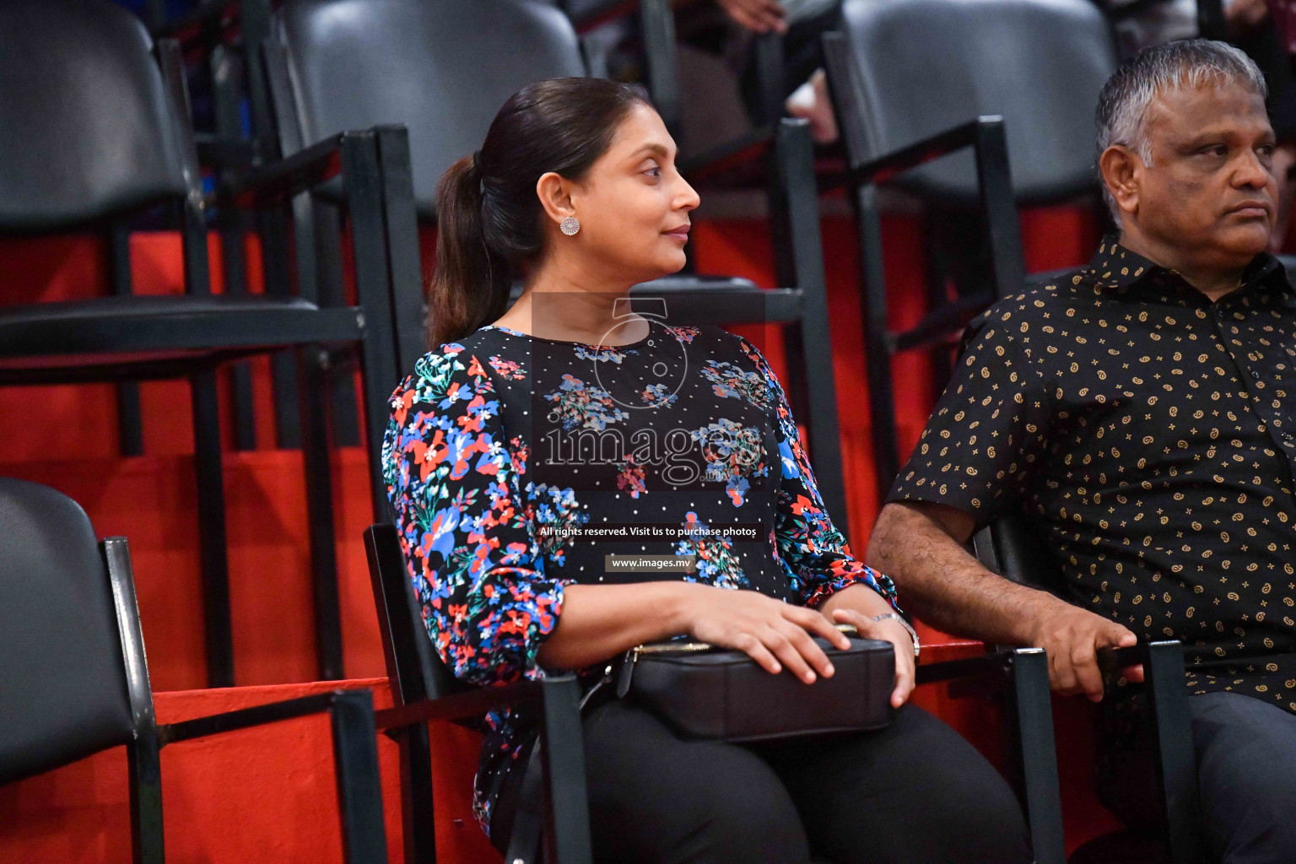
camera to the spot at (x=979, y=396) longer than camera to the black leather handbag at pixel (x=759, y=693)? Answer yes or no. Yes.
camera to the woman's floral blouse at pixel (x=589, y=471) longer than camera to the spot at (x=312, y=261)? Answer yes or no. No.
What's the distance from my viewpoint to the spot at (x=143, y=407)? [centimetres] Its depth is about 342.4 cm.
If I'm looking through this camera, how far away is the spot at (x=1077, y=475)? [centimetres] Close to 258.8 cm.
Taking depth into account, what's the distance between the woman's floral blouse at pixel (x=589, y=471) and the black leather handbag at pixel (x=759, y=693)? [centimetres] Approximately 34.6 cm.
